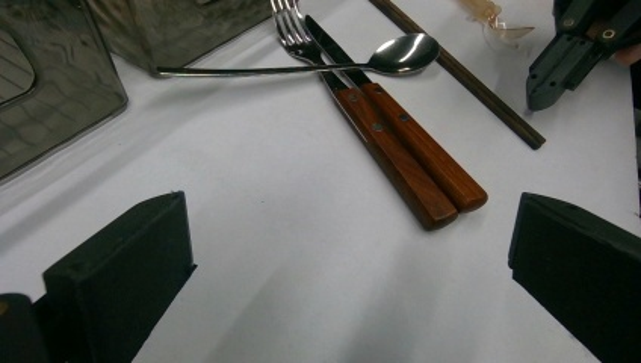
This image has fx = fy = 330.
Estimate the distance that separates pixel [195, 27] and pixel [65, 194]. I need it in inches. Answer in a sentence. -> Pixel [195, 27] and pixel [65, 194] sit about 4.7 in from each other.
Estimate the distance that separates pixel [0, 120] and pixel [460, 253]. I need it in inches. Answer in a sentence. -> Pixel [0, 120] and pixel [460, 253] sit about 7.9 in from each other.
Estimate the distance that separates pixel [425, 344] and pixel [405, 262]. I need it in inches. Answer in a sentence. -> Pixel [425, 344] and pixel [405, 262] sit about 1.3 in from each other.
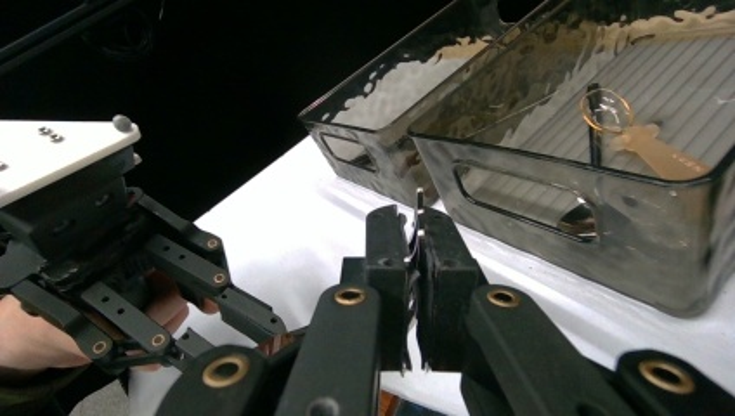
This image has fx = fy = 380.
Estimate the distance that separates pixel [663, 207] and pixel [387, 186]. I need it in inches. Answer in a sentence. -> Pixel [663, 207] and pixel [387, 186] sit about 8.0 in from each other.
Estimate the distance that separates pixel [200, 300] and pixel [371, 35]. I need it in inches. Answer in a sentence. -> Pixel [200, 300] and pixel [371, 35] sit about 42.6 in from each other.
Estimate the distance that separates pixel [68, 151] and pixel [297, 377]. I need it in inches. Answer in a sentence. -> Pixel [68, 151] and pixel [297, 377] sit about 6.4 in from each other.
